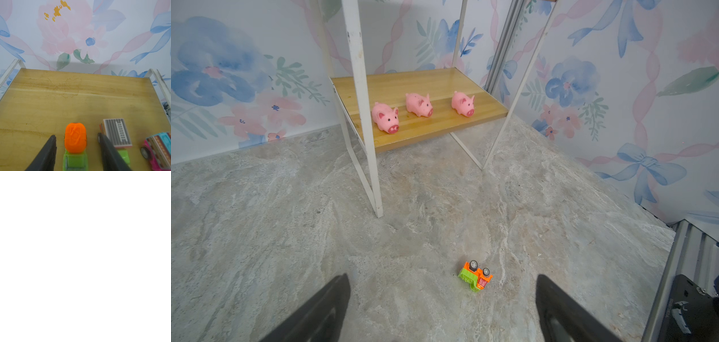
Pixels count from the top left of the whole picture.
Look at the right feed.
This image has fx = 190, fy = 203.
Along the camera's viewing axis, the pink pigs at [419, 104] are 0.305 meters out.
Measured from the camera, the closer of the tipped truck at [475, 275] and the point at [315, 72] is the tipped truck at [475, 275].
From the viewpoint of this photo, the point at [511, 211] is 0.439 meters away.
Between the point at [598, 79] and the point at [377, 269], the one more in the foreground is the point at [377, 269].
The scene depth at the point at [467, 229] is 0.389 meters.
